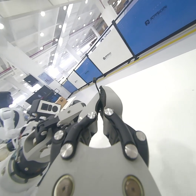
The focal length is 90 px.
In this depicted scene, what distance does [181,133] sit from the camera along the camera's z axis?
17.8 cm

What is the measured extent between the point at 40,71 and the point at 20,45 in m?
2.090

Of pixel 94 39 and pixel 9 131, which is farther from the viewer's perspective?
pixel 94 39

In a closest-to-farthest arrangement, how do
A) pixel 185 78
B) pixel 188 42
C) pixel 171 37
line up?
pixel 185 78 < pixel 188 42 < pixel 171 37

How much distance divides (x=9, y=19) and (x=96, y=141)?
6439 millimetres

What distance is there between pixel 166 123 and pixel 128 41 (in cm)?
236.4

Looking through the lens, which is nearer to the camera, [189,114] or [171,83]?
[189,114]

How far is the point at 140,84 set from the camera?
1.268 ft

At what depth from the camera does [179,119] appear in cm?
19.7

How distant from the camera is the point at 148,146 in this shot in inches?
8.21

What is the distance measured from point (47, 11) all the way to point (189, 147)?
7153 millimetres

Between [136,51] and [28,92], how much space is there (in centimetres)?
611.6

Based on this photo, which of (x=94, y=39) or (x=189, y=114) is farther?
(x=94, y=39)

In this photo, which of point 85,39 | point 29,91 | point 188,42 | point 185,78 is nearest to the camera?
point 185,78

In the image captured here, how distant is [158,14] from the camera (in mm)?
1411

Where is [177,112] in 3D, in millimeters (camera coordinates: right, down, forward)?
(208, 38, 207)

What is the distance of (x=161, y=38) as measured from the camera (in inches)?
64.96

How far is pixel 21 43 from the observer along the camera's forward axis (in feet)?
16.241

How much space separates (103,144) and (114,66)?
8.868ft

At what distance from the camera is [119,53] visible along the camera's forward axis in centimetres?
227.9

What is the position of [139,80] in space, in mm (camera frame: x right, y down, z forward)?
(216, -88, 415)

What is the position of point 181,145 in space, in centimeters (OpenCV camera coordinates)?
(17.3, 9.8, 16.7)

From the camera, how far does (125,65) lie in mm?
2357
